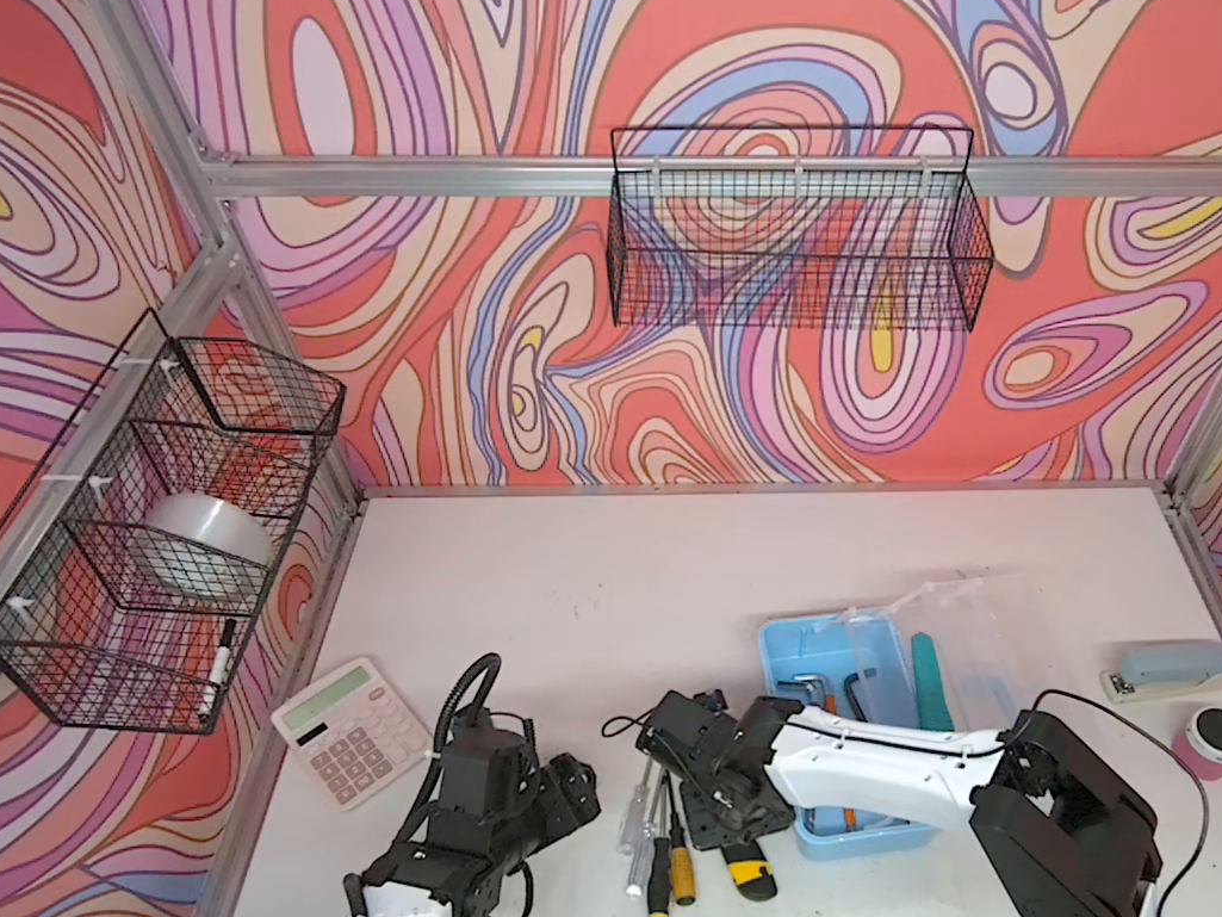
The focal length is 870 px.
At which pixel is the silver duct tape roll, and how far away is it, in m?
(192, 550), 0.707 m
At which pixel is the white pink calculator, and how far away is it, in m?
(358, 736), 0.958 m
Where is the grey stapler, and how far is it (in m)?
(1149, 665), 0.986 m
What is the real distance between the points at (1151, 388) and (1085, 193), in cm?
31.1
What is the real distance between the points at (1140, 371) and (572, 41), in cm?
80.0
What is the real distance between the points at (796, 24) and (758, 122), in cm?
9.5
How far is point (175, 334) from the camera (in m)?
0.838
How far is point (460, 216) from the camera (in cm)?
98.1
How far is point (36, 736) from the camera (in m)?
0.714
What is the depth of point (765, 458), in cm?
124.8
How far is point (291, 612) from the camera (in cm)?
112.3
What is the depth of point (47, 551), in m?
0.667
